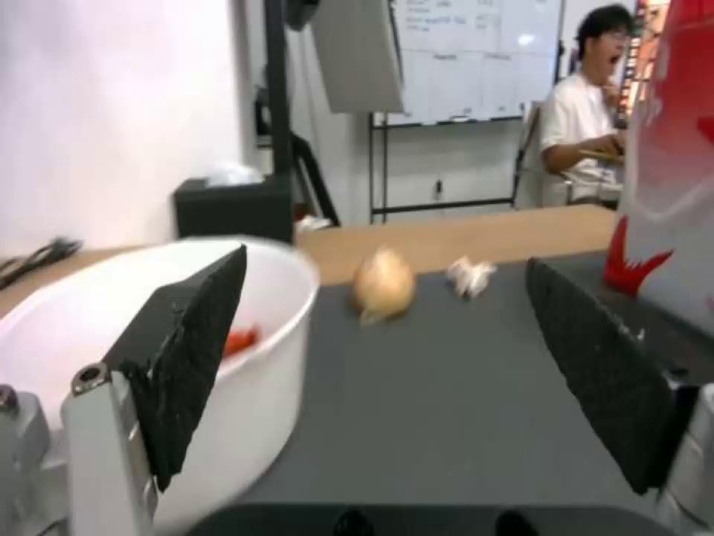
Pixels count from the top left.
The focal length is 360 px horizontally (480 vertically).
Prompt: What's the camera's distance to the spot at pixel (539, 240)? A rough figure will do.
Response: 70 cm

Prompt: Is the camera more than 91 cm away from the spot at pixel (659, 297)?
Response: nope

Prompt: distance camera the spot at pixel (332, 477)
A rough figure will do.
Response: 26 cm

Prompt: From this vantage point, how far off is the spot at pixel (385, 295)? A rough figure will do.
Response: 44 cm

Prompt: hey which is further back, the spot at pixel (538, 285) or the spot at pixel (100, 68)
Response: the spot at pixel (100, 68)

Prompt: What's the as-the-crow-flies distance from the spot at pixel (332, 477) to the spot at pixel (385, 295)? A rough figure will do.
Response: 20 cm

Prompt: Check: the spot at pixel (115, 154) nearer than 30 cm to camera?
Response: nope

